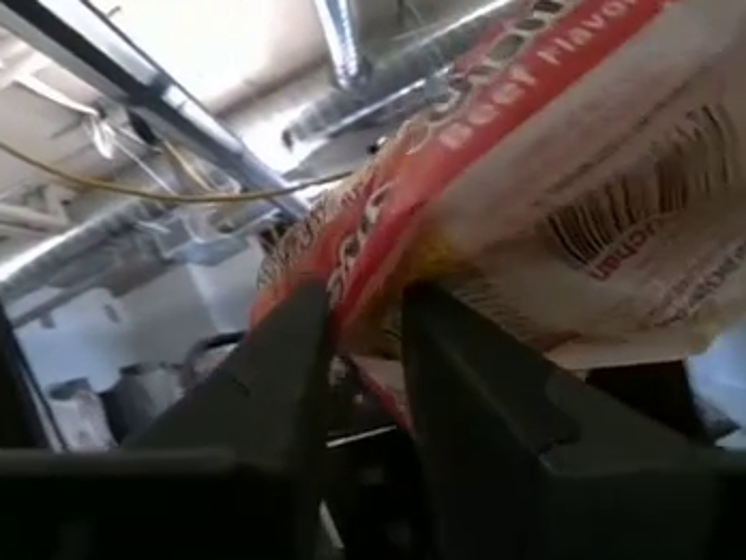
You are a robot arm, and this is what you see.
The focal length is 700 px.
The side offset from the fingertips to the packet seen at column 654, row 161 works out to 42 mm right.
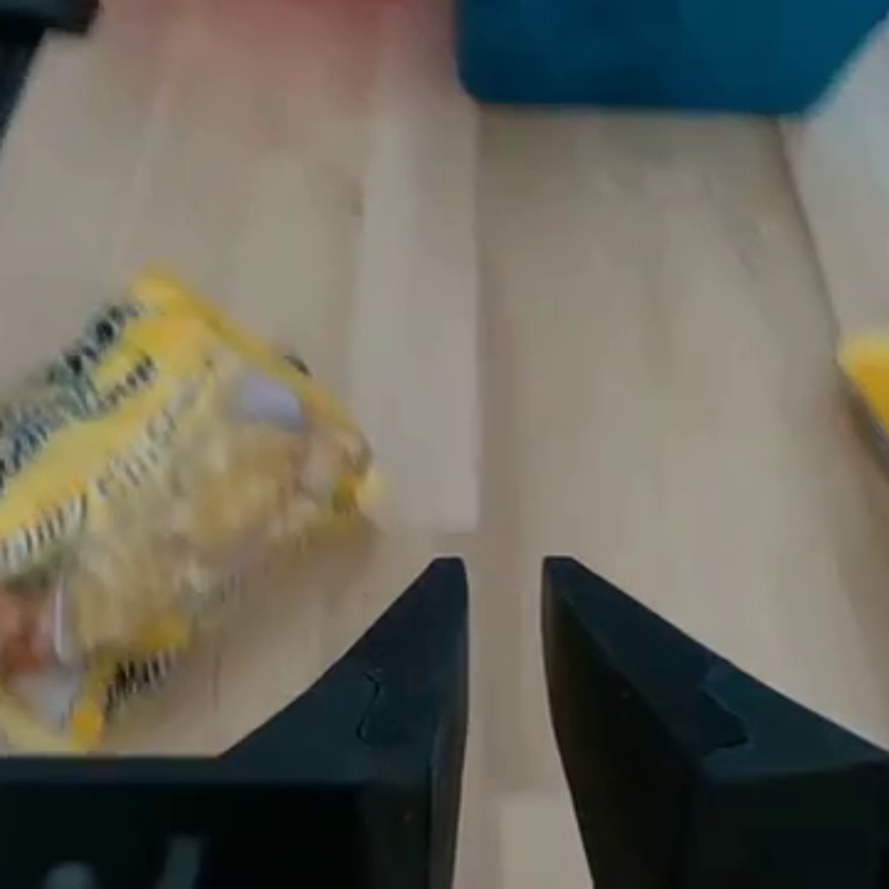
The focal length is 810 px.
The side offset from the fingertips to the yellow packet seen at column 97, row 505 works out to 101 mm left.
